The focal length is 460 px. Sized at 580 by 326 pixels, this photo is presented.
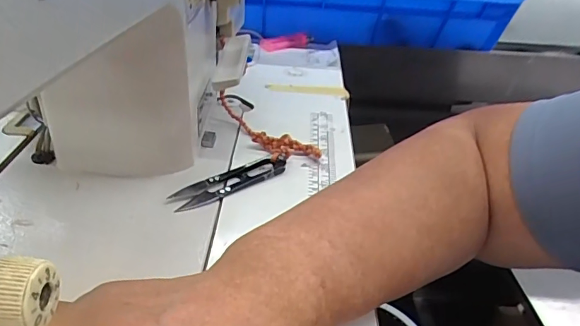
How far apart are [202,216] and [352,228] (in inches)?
5.23

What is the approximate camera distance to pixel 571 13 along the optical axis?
34.71 inches

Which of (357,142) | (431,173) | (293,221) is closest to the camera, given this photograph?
(293,221)

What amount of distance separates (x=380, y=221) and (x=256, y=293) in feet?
0.289

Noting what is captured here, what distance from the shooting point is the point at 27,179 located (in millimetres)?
349

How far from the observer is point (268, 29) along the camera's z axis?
25.75 inches

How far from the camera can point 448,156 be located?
305 millimetres

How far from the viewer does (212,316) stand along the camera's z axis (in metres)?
0.191

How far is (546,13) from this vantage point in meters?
0.869

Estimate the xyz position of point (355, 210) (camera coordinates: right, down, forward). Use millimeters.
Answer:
(36, 27, 259)

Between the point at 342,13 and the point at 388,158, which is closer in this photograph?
the point at 388,158

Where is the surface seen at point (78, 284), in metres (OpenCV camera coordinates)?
(-0.133, 0.076, 0.279)

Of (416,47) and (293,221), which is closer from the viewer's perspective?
(293,221)

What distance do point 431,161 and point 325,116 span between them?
7.51 inches

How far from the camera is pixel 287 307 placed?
20.6cm

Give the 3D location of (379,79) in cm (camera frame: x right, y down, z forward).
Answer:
(14.9, -14.0, 80.4)

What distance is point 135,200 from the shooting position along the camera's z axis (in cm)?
34.1

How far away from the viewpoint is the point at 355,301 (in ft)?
0.754

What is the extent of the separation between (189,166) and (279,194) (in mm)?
80

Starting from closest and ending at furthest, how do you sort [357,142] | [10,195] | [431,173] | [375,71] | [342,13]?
1. [431,173]
2. [10,195]
3. [342,13]
4. [375,71]
5. [357,142]

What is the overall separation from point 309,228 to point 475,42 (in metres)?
0.533

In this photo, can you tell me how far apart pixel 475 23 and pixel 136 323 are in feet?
1.995

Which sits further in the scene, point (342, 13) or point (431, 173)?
point (342, 13)
